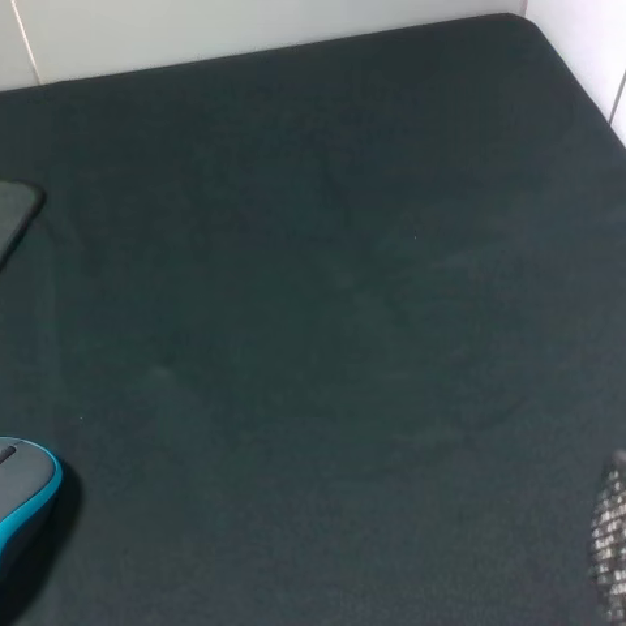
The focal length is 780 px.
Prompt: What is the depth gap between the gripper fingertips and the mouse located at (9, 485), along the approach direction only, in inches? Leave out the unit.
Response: 8

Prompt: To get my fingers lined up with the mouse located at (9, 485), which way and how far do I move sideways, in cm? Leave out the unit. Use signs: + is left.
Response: 12

